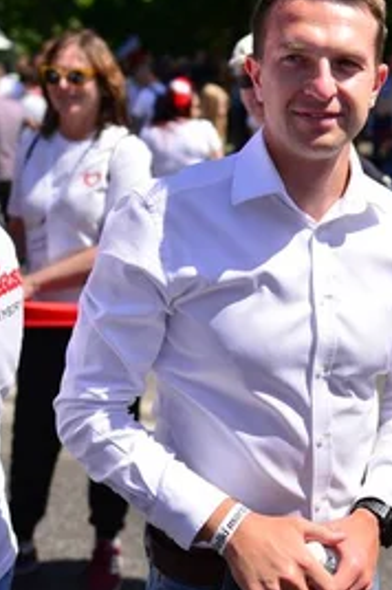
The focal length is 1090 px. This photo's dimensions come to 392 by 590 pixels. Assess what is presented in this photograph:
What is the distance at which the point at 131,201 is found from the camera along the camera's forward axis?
1901 mm

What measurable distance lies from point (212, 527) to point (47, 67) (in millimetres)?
2428

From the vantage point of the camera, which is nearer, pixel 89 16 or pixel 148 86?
pixel 148 86

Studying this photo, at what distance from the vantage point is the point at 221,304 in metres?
1.86

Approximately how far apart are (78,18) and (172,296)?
32910 mm

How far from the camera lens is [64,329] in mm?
3936

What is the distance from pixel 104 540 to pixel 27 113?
824 centimetres

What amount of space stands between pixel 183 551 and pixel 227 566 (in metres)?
0.08

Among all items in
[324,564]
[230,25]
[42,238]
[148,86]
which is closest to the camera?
[324,564]

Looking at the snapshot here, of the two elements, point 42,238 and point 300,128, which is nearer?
point 300,128

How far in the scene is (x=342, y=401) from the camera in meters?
1.95

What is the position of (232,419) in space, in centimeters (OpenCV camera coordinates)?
(6, 22, 190)

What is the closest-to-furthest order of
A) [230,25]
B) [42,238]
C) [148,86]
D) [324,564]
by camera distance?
[324,564] < [42,238] < [148,86] < [230,25]

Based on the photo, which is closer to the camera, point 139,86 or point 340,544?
point 340,544

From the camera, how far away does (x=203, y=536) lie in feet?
5.83

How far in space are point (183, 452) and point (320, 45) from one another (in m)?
0.75

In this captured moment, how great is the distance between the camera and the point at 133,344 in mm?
1877

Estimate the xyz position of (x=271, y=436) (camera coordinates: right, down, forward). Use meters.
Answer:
(0.13, 0.25, 1.90)

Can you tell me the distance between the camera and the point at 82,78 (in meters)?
3.82

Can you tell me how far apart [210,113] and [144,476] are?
763cm

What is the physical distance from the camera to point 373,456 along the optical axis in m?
2.06

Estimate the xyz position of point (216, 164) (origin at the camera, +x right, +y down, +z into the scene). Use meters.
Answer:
(0.04, -0.23, 1.96)

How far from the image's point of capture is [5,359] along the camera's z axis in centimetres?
205
